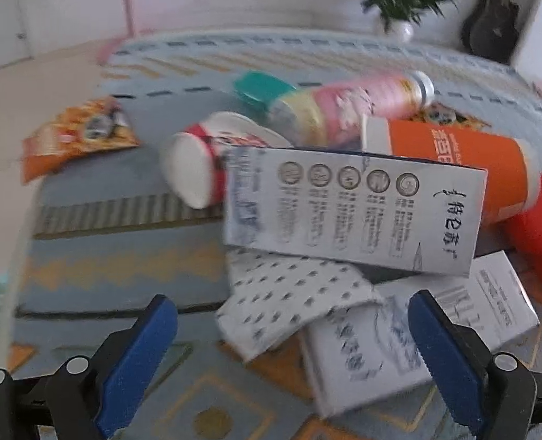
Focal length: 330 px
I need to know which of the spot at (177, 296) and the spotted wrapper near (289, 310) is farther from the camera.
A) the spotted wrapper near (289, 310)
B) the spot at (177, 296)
B
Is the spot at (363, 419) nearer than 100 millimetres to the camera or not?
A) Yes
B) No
B
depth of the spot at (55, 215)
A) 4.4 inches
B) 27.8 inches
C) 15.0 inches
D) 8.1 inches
D
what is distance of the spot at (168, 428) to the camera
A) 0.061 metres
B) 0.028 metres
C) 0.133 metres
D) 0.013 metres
C
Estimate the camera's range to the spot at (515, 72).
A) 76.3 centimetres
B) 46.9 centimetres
B
